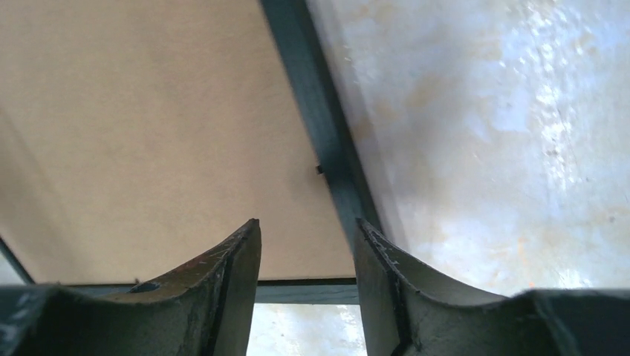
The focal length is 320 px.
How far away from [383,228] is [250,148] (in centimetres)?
8.6

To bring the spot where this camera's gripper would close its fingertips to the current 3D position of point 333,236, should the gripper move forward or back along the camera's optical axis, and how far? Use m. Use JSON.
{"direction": "forward", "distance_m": 0.038}

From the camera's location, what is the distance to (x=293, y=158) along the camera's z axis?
0.573 ft

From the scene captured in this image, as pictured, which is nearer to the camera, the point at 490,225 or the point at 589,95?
the point at 589,95

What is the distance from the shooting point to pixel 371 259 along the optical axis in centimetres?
10.2

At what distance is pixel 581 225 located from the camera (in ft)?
0.439

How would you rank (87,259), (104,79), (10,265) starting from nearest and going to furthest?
(104,79), (87,259), (10,265)

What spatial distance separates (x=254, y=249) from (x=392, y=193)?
2.95 inches

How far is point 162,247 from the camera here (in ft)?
0.840

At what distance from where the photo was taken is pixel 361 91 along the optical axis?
146mm

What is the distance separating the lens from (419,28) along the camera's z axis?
127 mm

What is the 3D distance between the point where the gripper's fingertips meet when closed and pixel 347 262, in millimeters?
55

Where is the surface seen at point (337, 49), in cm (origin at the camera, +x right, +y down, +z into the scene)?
(1.0, -5.8, 14.2)

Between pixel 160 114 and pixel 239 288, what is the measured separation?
0.142 metres

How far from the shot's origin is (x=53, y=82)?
224mm

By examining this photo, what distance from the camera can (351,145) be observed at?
0.500 feet

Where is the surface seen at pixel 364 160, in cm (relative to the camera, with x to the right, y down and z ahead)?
(2.4, -1.0, 15.9)

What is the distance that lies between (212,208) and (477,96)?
170 millimetres

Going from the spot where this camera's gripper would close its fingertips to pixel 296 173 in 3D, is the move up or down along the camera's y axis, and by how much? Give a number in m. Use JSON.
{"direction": "up", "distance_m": 0.024}

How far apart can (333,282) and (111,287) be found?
23.8cm

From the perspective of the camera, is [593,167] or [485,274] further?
[485,274]

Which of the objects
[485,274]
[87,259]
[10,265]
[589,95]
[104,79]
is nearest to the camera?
[589,95]

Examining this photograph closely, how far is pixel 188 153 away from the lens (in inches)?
8.01

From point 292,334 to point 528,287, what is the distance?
0.162 metres

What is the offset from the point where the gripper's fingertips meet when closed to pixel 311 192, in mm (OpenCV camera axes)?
(2, -14, 30)

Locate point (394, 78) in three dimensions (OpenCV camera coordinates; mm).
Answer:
(34, -44, 138)

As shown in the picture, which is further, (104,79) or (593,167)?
(104,79)
